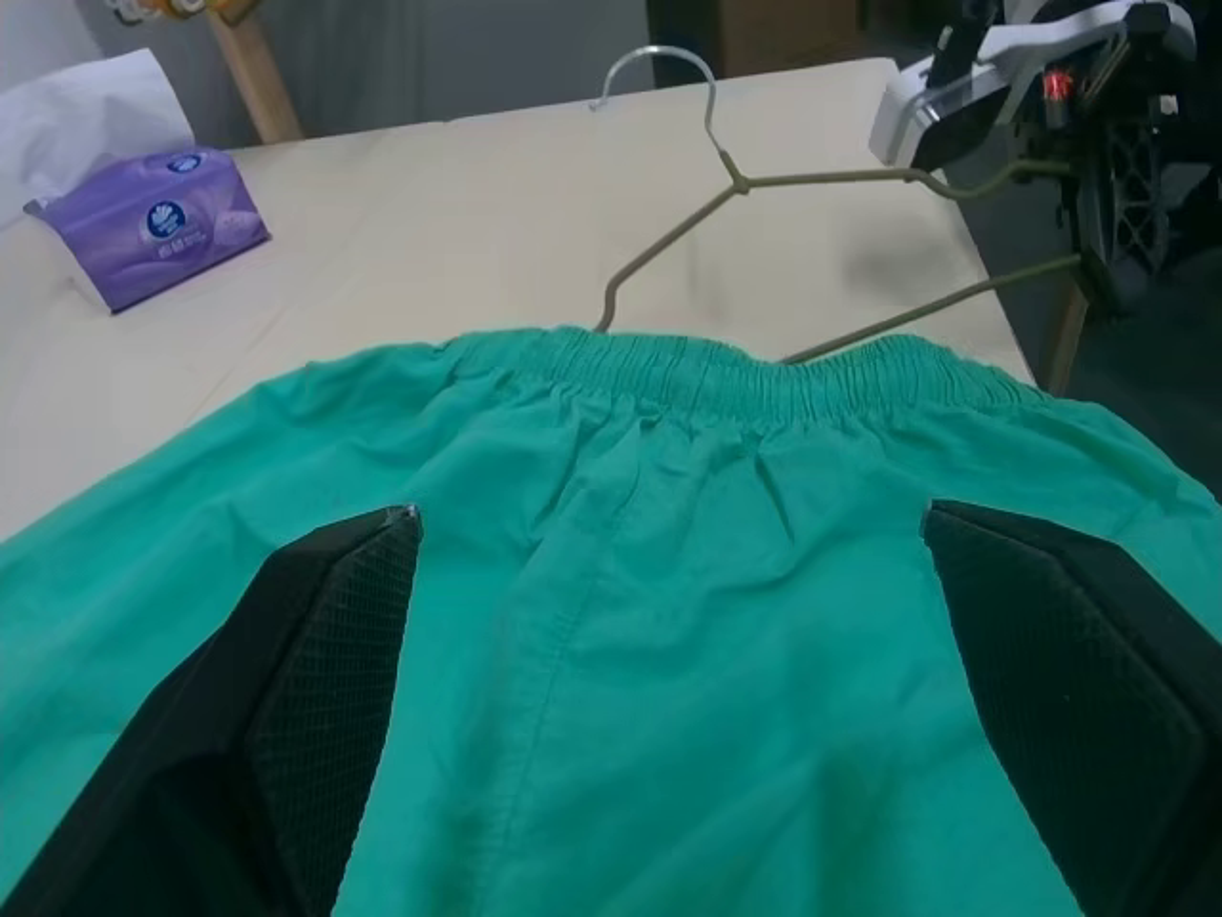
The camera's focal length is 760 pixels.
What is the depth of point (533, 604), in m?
0.196
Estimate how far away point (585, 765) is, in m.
0.165
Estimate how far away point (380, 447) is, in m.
0.266
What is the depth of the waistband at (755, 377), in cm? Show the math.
True span ≈ 19.0 cm
Edges: (456, 371), (1023, 384)
Span in the image = √((1023 − 456)² + (384 − 371)²) = 567 px
Distance from the camera = focal length × true span / span in the image = 760 × 19.0 / 567 = 25.5 cm
